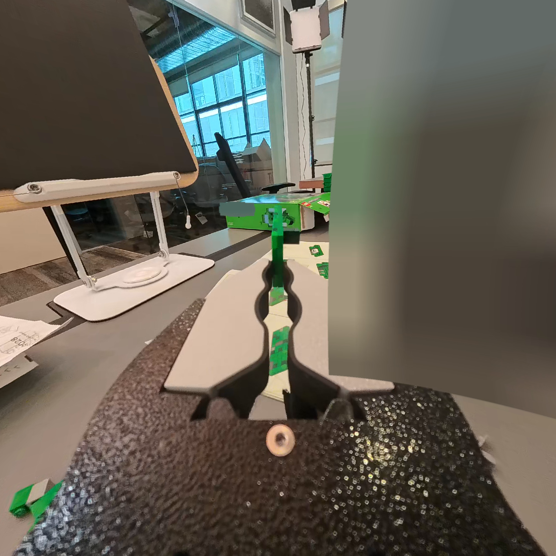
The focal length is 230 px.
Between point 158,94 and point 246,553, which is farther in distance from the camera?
point 158,94

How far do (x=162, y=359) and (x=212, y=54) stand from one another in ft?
18.59

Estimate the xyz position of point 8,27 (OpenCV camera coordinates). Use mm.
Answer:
(-315, -293, 272)

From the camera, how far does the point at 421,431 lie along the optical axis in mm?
55

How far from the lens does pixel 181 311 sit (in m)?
0.32

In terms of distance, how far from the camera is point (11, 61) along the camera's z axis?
0.27 m

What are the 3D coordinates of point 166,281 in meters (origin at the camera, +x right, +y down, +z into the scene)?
(-0.193, 0.007, 0.402)

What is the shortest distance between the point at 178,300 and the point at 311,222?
398mm

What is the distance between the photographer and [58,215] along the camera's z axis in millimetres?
319

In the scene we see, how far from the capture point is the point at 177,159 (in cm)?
42.5

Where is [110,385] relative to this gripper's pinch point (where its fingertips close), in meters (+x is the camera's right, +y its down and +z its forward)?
(-0.153, 0.107, 0.068)

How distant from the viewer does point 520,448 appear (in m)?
0.14

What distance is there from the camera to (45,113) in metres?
0.29

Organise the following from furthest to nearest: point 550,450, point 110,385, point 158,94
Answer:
1. point 158,94
2. point 110,385
3. point 550,450

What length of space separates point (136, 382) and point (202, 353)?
18mm

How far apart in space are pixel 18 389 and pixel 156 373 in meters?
0.27

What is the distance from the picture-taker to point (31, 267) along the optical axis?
108.00 inches

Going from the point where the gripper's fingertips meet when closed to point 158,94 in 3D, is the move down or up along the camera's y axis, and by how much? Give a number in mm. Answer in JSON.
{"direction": "up", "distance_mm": 315}

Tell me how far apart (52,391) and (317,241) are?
482 mm

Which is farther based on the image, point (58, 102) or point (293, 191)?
point (293, 191)

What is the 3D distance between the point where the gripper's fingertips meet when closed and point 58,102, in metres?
0.39

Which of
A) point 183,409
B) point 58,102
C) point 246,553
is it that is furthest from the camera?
point 58,102

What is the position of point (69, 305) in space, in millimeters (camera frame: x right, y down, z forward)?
(-315, 41, 352)

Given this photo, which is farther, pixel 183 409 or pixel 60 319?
pixel 60 319

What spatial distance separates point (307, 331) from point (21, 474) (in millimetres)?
221

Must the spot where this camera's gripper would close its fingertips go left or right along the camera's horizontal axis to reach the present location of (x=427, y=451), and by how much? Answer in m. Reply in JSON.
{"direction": "right", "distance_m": 0.033}

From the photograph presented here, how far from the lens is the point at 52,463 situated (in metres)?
0.16
